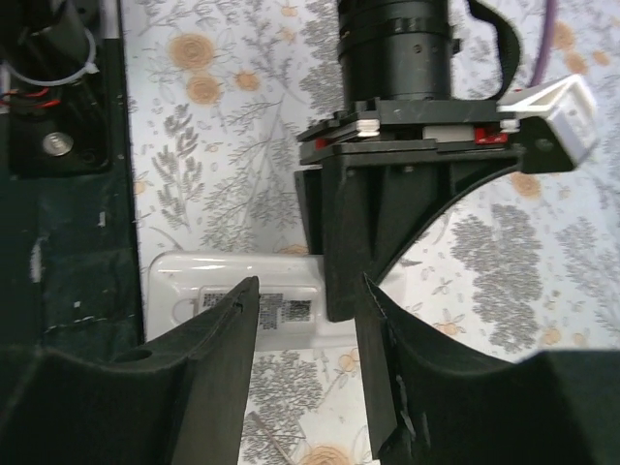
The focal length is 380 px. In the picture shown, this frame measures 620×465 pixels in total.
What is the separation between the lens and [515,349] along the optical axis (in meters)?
0.31

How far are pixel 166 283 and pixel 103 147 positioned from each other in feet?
0.60

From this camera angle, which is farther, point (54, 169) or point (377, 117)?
point (54, 169)

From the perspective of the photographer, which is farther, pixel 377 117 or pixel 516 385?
pixel 377 117

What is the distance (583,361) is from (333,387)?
0.26m

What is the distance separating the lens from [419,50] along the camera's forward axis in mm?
174

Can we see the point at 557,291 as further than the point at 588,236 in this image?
No

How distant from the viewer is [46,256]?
27.0 centimetres

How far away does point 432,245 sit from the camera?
0.32 meters

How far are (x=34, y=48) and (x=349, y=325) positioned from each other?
0.28 m

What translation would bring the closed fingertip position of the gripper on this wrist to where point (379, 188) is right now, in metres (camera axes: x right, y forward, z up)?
(0.033, 0.024, 0.041)

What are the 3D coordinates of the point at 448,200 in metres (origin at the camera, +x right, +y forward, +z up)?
(0.066, 0.183, 0.018)

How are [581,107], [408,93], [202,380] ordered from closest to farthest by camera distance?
[202,380] < [408,93] < [581,107]

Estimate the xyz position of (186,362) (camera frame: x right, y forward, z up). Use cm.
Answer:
(-2.2, 6.9, -2.3)

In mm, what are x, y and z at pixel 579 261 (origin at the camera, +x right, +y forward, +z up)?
(248, 347, -22)

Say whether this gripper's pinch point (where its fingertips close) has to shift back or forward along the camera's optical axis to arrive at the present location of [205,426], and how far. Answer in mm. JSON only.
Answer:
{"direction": "back", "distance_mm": 74}

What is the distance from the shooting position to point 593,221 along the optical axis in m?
0.36

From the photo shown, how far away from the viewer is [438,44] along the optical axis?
0.18 m

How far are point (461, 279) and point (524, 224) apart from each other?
88 mm

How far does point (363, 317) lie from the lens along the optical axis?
12.2 cm

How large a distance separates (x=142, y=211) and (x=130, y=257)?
3.6 cm

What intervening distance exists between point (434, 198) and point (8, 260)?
0.28 meters

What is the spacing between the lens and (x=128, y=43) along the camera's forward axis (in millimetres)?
326

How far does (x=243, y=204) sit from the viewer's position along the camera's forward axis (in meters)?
0.30

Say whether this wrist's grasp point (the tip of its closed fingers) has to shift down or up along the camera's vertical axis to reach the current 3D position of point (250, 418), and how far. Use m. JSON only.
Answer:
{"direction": "down", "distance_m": 0.106}

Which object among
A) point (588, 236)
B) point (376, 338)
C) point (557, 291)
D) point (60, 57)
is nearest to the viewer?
point (376, 338)

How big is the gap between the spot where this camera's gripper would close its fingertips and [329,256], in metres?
0.03
